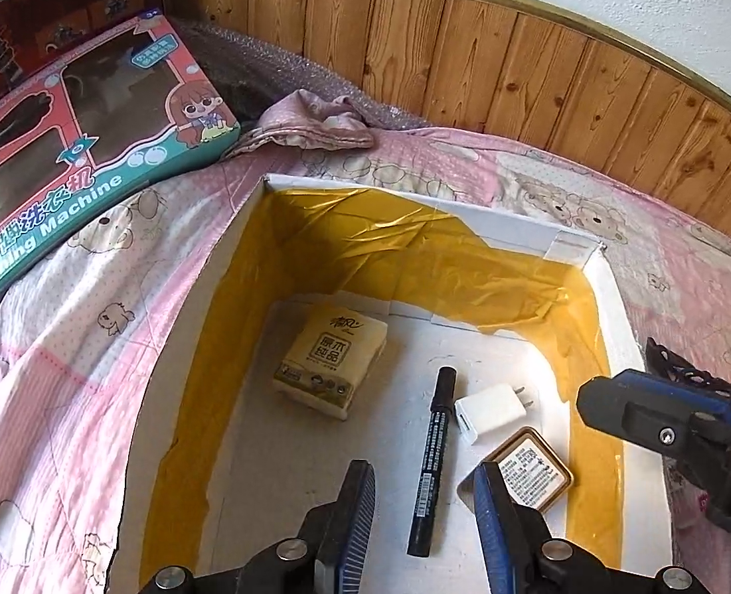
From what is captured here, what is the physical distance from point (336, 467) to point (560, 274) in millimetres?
200

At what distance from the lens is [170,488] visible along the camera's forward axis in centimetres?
17.1

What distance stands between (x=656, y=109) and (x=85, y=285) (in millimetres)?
684

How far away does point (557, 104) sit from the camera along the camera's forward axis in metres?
0.471

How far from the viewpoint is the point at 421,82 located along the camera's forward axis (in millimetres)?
513

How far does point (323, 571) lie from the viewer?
0.222ft

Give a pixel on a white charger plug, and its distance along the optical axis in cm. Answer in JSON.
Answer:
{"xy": [493, 412], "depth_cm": 25.8}

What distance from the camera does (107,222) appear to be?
333mm

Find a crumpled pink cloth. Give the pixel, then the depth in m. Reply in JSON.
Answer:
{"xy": [317, 123], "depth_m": 0.442}

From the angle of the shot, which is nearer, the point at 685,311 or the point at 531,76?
the point at 685,311

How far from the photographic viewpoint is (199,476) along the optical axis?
0.202m

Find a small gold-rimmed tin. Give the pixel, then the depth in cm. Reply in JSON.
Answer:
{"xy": [530, 468], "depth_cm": 20.3}

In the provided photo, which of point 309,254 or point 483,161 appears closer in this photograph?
point 309,254

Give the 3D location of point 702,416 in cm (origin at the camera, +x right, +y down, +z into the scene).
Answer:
(9.4, 3.0, 8.2)

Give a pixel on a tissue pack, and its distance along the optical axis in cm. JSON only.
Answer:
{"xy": [334, 352], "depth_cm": 27.6}

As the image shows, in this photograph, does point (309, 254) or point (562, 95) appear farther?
point (562, 95)

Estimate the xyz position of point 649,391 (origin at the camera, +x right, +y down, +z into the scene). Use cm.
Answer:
(9.1, 2.8, 10.6)

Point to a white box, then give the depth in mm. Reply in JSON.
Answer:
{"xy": [613, 309], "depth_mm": 206}

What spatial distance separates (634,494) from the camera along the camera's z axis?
14.0 cm

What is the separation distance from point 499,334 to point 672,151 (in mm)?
427

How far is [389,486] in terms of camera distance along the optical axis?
0.241 metres

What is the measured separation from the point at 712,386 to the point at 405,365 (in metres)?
0.298

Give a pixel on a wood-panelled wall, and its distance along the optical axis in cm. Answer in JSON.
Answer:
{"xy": [556, 70], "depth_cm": 43.6}
